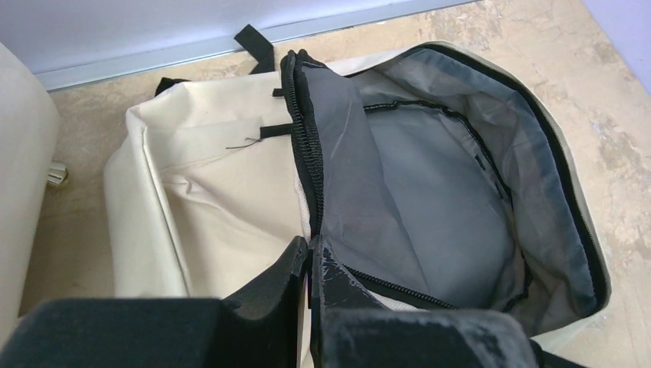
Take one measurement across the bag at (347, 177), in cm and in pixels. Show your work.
Real span ≈ 39.4 cm
Endpoints: (119, 149), (587, 207)
Span in pixels = √((587 − 119)² + (207 − 149)²) = 472 px
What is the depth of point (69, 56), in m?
0.330
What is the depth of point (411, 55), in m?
0.333
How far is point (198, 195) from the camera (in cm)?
30.7
